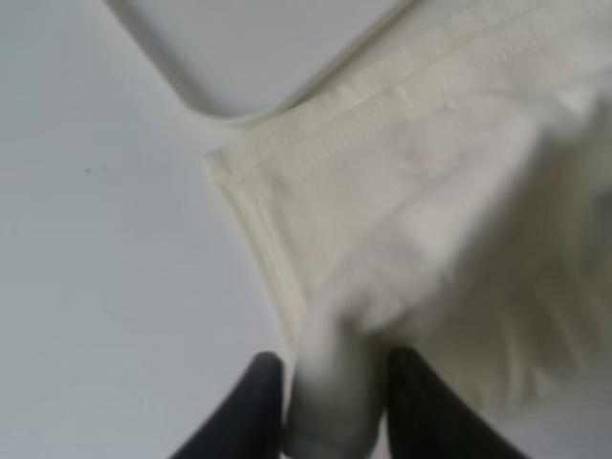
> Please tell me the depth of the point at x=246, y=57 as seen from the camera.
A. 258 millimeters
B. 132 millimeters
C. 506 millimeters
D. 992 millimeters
A
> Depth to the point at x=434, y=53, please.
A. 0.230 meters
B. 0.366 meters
A
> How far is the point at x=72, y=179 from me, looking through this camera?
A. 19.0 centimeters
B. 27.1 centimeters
B
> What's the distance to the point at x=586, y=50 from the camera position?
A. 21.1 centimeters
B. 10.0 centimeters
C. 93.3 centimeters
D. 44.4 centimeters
A
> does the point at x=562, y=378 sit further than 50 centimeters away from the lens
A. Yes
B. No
B
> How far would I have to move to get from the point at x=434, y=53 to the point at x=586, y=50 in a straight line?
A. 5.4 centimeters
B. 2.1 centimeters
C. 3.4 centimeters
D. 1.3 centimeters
A
